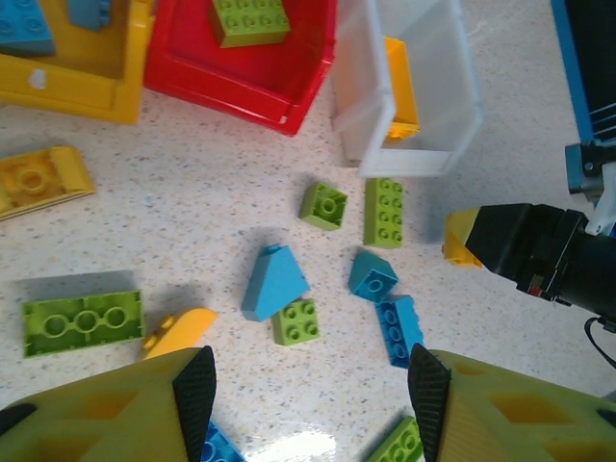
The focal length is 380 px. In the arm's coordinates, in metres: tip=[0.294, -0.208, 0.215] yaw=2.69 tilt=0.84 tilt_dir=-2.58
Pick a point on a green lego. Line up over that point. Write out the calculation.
Green lego: at (59, 326)
Where the gripper would land: (179, 332)
Error right in the picture ≈ -0.067 m
Error up in the picture ≈ 0.003 m
Picture right, in the arm's axes = (cos(yaw), sin(yaw)) = (cos(2.69), sin(2.69)) = (-0.900, 0.436)
Picture up, in the arm's axes = (-sin(yaw), cos(yaw)) = (-0.436, -0.900)
Move = error right * picture right + error up * picture up = -0.067 * (-0.900, 0.436) + 0.003 * (-0.436, -0.900) = (0.059, -0.032) m
Target = tip + move = (0.294, -0.208) + (0.059, -0.032) = (0.353, -0.240) m
Length of the move = sqrt(0.059^2 + (-0.032)^2) = 0.067 m
Lined up before the move (within 0.02 m)? 0.067 >= 0.02, so no
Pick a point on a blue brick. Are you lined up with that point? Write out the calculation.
Blue brick: at (276, 284)
Where the gripper would land: (179, 332)
Error right in the picture ≈ 0.067 m
Error up in the picture ≈ 0.033 m
Picture right, in the arm's axes = (cos(yaw), sin(yaw)) = (cos(2.69), sin(2.69)) = (-0.900, 0.436)
Picture up, in the arm's axes = (-sin(yaw), cos(yaw)) = (-0.436, -0.900)
Move = error right * picture right + error up * picture up = 0.067 * (-0.900, 0.436) + 0.033 * (-0.436, -0.900) = (-0.075, 0.000) m
Target = tip + move = (0.294, -0.208) + (-0.075, 0.000) = (0.219, -0.208) m
Length of the move = sqrt((-0.075)^2 + 0.000^2) = 0.075 m
Lined up (within 0.02 m)? 0.075 >= 0.02, so no
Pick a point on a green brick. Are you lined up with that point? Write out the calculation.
Green brick: at (243, 23)
Where the gripper would land: (179, 332)
Error right in the picture ≈ 0.033 m
Error up in the picture ≈ 0.248 m
Picture right, in the arm's axes = (cos(yaw), sin(yaw)) = (cos(2.69), sin(2.69)) = (-0.900, 0.436)
Picture up, in the arm's axes = (-sin(yaw), cos(yaw)) = (-0.436, -0.900)
Move = error right * picture right + error up * picture up = 0.033 * (-0.900, 0.436) + 0.248 * (-0.436, -0.900) = (-0.138, -0.209) m
Target = tip + move = (0.294, -0.208) + (-0.138, -0.209) = (0.156, -0.417) m
Length of the move = sqrt((-0.138)^2 + (-0.209)^2) = 0.250 m
Lined up (within 0.02 m)? 0.250 >= 0.02, so no
